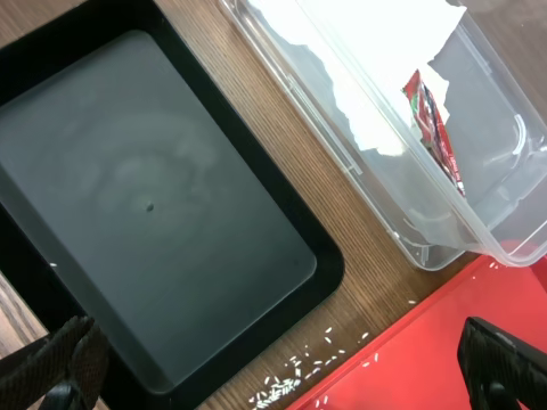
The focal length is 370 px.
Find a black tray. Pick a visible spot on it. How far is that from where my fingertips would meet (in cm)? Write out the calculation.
Where the fingertips would meet: pixel (279, 337), depth ≈ 9.5 cm
Black tray: pixel (98, 166), depth ≈ 28.5 cm
Ahead = object depth - fingertip depth = 28.5 - 9.5 = 19.0 cm
Right of the fingertips ≈ -14.2 cm
Down from the fingertips ≈ -6.4 cm
Straight-line distance = √(ahead² + right² + down²) = √(19.0² + (-14.2)² + (-6.4)²) = 24.6 cm
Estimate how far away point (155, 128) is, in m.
0.295
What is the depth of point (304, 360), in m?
0.302
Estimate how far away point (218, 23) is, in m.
0.312
